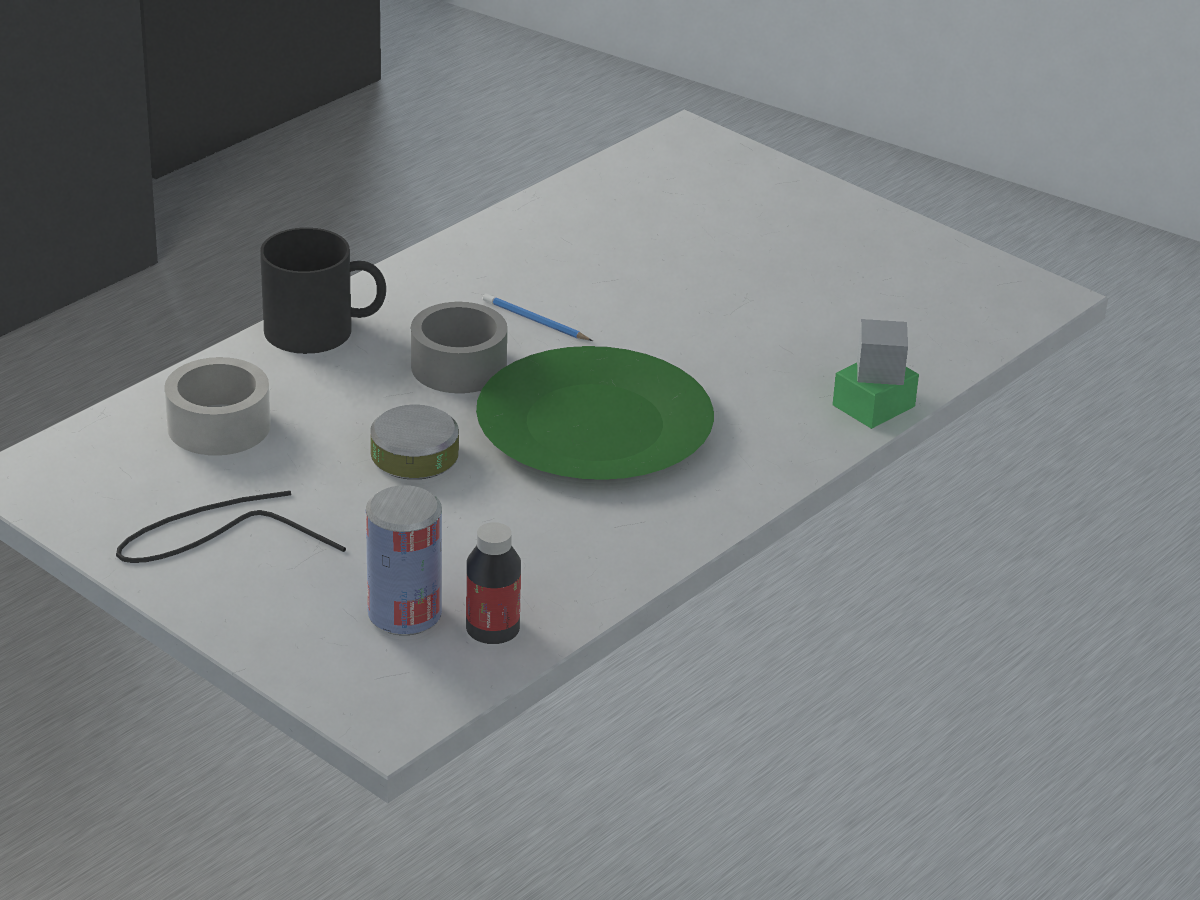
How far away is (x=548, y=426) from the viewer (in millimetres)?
2637

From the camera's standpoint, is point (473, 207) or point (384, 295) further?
point (473, 207)

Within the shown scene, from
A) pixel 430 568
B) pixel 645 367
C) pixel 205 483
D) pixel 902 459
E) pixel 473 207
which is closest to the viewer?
pixel 430 568

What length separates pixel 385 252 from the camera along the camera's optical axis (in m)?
4.73

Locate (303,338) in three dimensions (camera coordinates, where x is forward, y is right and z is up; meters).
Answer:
(2.727, -0.302, 0.114)

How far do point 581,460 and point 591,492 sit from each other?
47 millimetres

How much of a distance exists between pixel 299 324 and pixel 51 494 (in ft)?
1.09

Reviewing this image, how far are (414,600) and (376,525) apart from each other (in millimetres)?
83

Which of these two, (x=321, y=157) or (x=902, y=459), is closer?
(x=902, y=459)

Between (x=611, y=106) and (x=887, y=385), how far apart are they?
2.65 metres

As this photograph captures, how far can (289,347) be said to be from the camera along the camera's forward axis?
2.74 meters

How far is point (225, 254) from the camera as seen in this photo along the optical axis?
4.71 meters

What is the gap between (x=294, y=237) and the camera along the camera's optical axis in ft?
9.04

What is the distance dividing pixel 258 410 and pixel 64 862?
109.6 centimetres

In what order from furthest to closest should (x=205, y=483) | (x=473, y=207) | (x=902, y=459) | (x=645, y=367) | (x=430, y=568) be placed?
1. (x=473, y=207)
2. (x=902, y=459)
3. (x=645, y=367)
4. (x=205, y=483)
5. (x=430, y=568)

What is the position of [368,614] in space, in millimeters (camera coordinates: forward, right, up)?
(2380, -206, -146)

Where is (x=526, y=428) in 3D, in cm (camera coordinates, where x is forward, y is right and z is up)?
(263.2, -7.2, 2.1)

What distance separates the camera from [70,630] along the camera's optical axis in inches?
150.97

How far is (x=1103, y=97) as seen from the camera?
4.83 m

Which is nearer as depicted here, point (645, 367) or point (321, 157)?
point (645, 367)

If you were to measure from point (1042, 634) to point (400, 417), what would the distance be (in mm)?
1590

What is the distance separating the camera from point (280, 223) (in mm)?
4799

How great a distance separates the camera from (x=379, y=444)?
2.55 meters
